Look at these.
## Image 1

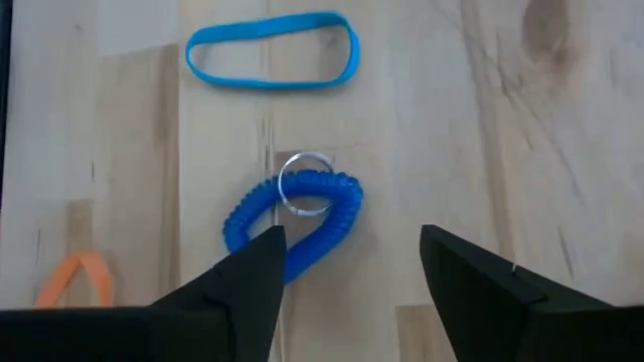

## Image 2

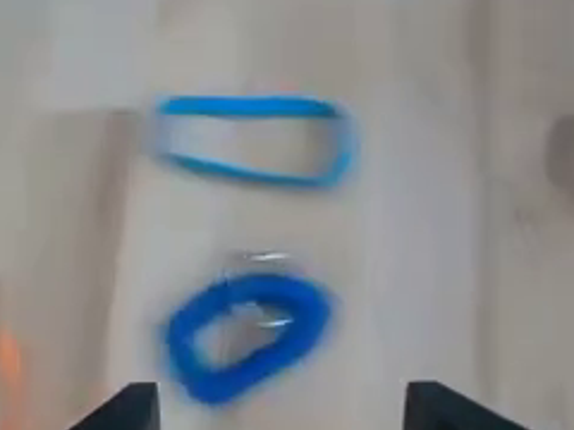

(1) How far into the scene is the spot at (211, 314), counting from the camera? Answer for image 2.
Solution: It's about 26.2 cm away.
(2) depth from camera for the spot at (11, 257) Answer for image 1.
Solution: 15.3 cm.
